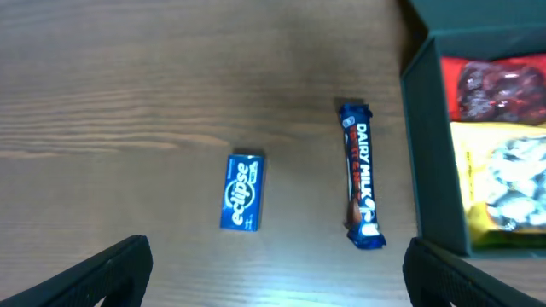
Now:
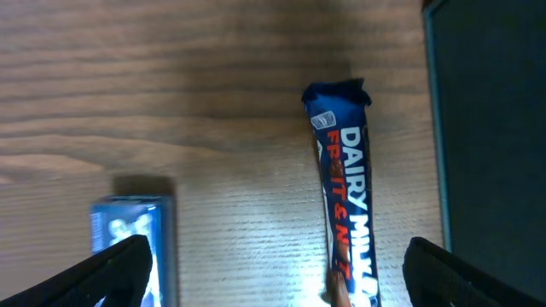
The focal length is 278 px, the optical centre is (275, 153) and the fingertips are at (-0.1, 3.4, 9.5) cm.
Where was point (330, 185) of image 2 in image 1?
[351, 152]
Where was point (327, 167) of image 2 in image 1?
[349, 144]
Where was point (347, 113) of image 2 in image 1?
[360, 118]
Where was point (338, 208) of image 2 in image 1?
[354, 163]
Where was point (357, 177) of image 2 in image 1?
[364, 146]
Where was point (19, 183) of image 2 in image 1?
[183, 148]
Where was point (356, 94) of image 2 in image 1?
[365, 111]
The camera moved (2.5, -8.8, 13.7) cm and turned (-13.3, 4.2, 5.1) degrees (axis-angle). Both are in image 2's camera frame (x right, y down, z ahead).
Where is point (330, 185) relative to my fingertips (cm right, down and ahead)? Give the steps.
Same point in image 1: (351, 152)
Lens distortion: small
With the camera's turn undone = (351, 152) rotated by (13.3, -4.2, -5.1) degrees = (328, 81)
Disparity in y = 81 - 185 = -104 px
Pixels from centre = 81 - 153 = -72 px
Depth = (focal length * move down - pixels from centre * move ahead) / disparity = (278 * (-8.8) - (-72) * 13.7) / (-104) = (-2446.4 - (-986.4)) / (-104) = -1460 / (-104) = 14.0 cm
Right of the camera = (x - centre x) * depth / focal length = (330 - 275) * 14.0 / 278 = 2.8 cm
Down from the camera = (y - centre y) * depth / focal length = (185 - 153) * 14.0 / 278 = 1.6 cm
From the fingertips = (right, down, depth) - fingertips = (2.8, 1.6, 14.0) - (-0.1, 3.4, 9.5) = (2.9, -1.8, 4.5) cm
Between the fingers? no
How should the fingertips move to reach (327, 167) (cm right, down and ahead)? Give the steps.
Same point in image 1: (349, 144)
Lens distortion: small
With the camera's turn undone = (349, 144) rotated by (13.3, -4.2, -5.1) degrees = (326, 73)
Disparity in y = 73 - 167 = -94 px
Pixels from centre = 73 - 153 = -80 px
Depth = (focal length * move down - pixels from centre * move ahead) / disparity = (278 * (-8.8) - (-80) * 13.7) / (-94) = (-2446.4 - (-1096)) / (-94) = -1350.4 / (-94) = 14.4 cm
Right of the camera = (x - centre x) * depth / focal length = (327 - 275) * 14.4 / 278 = 2.7 cm
Down from the camera = (y - centre y) * depth / focal length = (167 - 153) * 14.4 / 278 = 0.7 cm
From the fingertips = (right, down, depth) - fingertips = (2.7, 0.7, 14.4) - (-0.1, 3.4, 9.5) = (2.8, -2.7, 4.9) cm
Between the fingers? no
